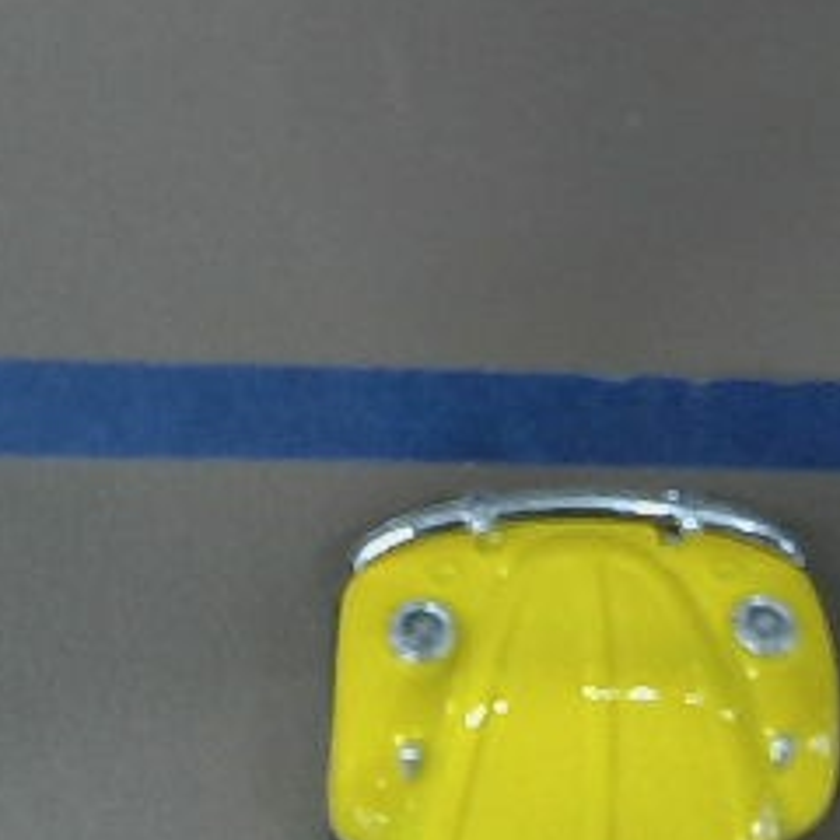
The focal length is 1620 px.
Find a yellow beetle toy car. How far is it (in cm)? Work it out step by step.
Location: (586, 698)
Endpoints: (330, 756), (838, 756)
Size in the image = 838 - 330 = 508 px
Physical size ≈ 4.7 cm
Distance from the camera = focal length × physical size / size in the image = 1620 × 4.7 / 508 = 15.0 cm
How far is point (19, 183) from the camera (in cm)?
15.0
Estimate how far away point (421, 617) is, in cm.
15.0
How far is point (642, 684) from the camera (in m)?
0.15
